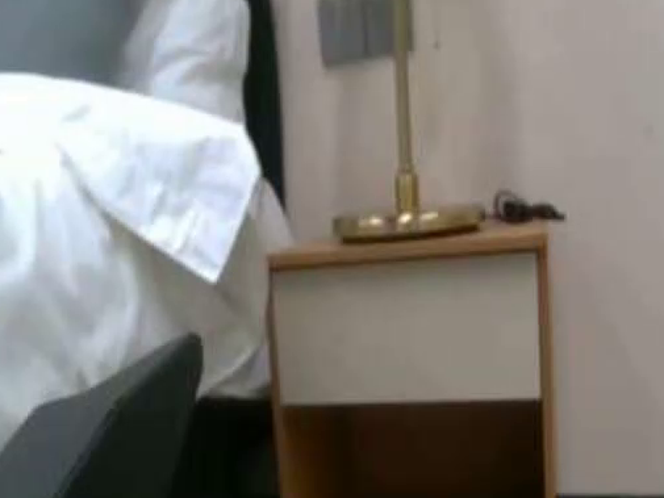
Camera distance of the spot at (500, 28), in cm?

110.8 cm

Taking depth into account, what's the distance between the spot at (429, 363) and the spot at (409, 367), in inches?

1.1 in

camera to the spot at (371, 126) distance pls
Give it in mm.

1194 mm

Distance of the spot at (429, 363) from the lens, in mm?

844 mm

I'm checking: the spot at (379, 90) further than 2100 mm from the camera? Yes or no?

No

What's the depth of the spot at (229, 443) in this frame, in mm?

1012 mm

